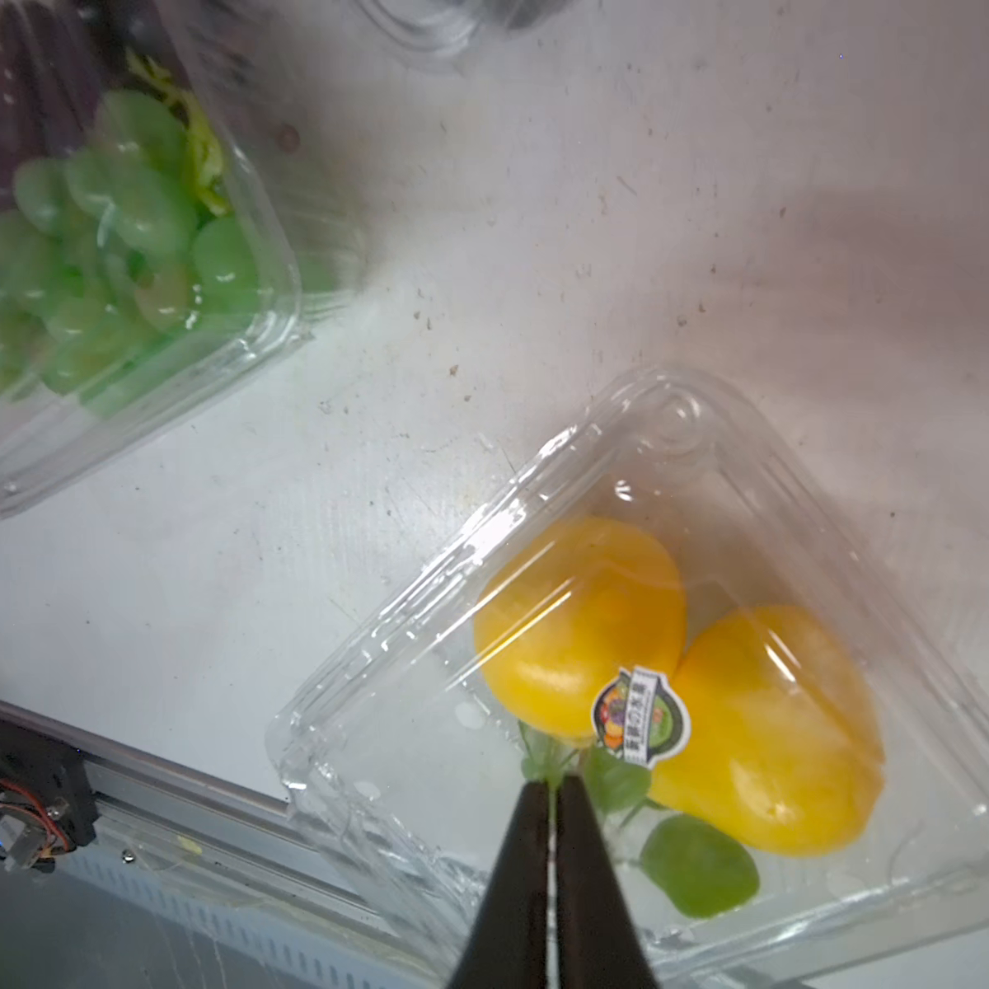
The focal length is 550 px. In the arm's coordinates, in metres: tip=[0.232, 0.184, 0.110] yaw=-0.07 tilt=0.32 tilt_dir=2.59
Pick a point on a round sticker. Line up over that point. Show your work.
Round sticker: at (639, 714)
Spot straight below the gripper: (616, 650)
Offset right in the image: about 0.008 m
Offset up in the image: about -0.012 m
Image right, in the arm's axes = (cos(yaw), sin(yaw)) = (cos(-0.07), sin(-0.07)) = (0.998, -0.070)
Image up, in the arm's axes = (-sin(yaw), cos(yaw)) = (0.070, 0.998)
Move = offset right * image right + offset up * image up = 0.008 * (0.998, -0.070) + (-0.012) * (0.070, 0.998) = (0.007, -0.013) m
Goal = tip + move = (0.232, 0.184) + (0.007, -0.013) = (0.239, 0.171) m
Distance to move = sqrt(0.007^2 + (-0.013)^2) = 0.015 m
Lined up already (within 0.02 m)? 0.015 < 0.02, so yes
